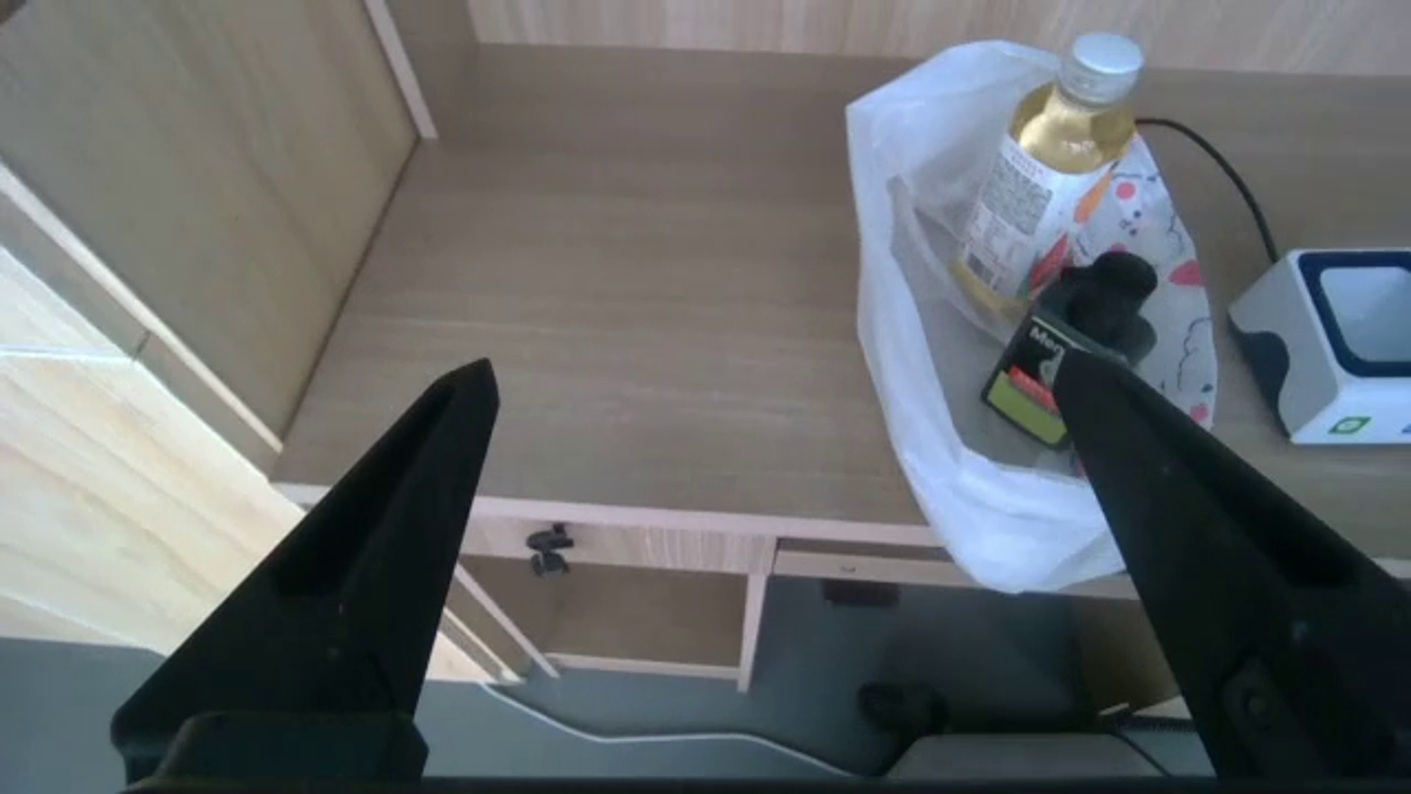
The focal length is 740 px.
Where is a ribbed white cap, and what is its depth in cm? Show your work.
Position in the image: (1099, 69)
Edge pixels: (1068, 54), (1133, 82)
Apparent size = √((1133 − 1068)² + (82 − 54)²) = 71 px
Real size ≈ 3.6 cm
Distance from the camera = focal length × real size / apparent size = 740 × 3.6 / 71 = 37.5 cm
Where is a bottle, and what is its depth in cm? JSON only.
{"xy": [1065, 142], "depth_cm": 41.0}
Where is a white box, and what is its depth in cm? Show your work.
Position in the image: (1319, 318)
Edge pixels: (1320, 250), (1320, 442)
Apparent size = 442 − 250 = 192 px
Real size ≈ 11.9 cm
Distance from the camera = focal length × real size / apparent size = 740 × 11.9 / 192 = 45.9 cm
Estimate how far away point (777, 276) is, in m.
0.535
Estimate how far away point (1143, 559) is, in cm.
10.5
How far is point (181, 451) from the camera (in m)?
0.446
